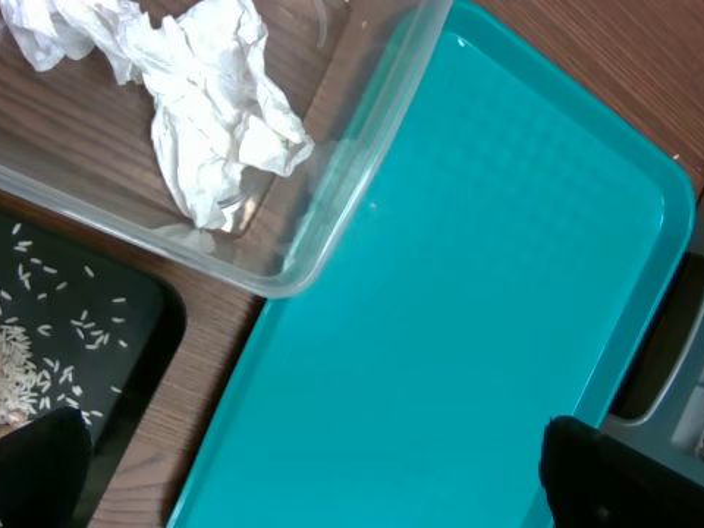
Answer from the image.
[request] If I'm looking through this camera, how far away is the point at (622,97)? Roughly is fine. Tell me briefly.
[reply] The range from the camera to the point at (622,97) is 0.38 metres.
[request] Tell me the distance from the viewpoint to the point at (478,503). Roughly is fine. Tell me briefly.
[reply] The camera sees the point at (478,503) at a depth of 0.39 metres.
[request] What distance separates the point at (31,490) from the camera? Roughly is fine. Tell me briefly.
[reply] Looking through the camera, the point at (31,490) is about 0.07 metres away.
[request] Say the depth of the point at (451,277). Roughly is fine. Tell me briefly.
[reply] The point at (451,277) has a depth from the camera of 0.34 metres.
